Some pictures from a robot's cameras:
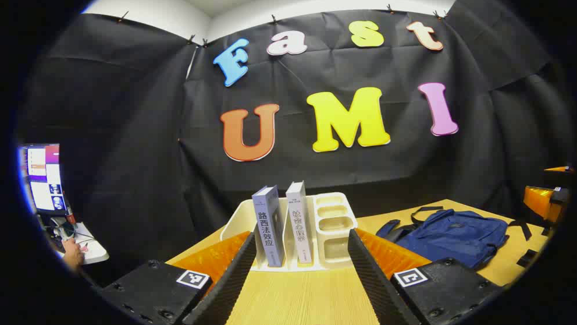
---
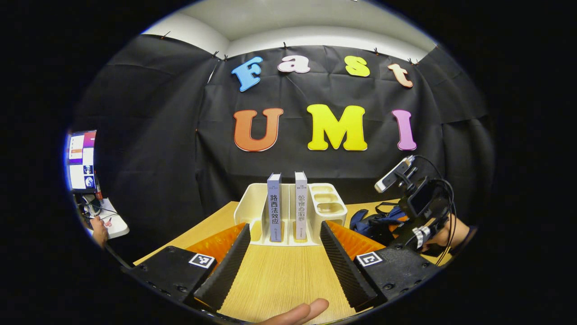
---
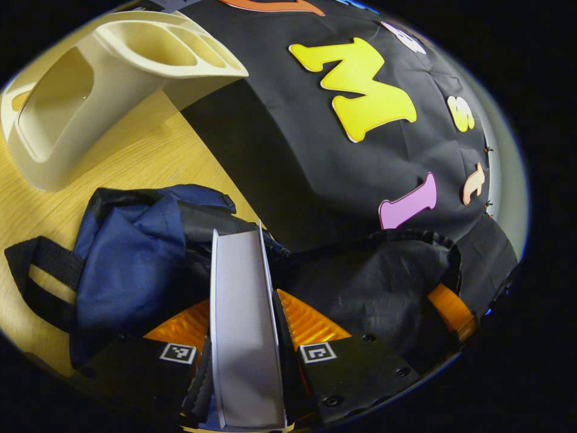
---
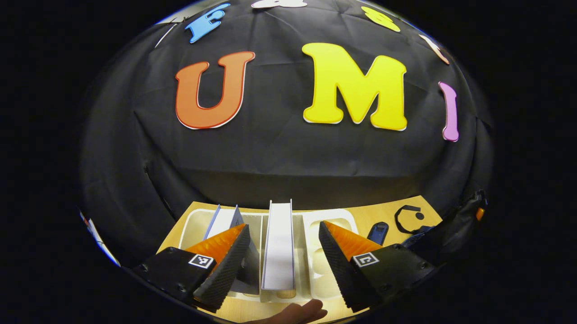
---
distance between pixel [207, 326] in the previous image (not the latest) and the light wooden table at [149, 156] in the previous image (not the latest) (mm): 257
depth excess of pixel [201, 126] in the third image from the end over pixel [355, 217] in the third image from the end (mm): 252
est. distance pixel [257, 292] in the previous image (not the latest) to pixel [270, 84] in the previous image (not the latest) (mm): 457
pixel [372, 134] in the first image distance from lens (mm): 725
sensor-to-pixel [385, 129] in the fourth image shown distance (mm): 355
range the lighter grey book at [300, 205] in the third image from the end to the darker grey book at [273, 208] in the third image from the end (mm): 79
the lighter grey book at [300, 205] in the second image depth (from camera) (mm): 406
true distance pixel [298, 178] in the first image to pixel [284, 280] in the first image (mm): 503
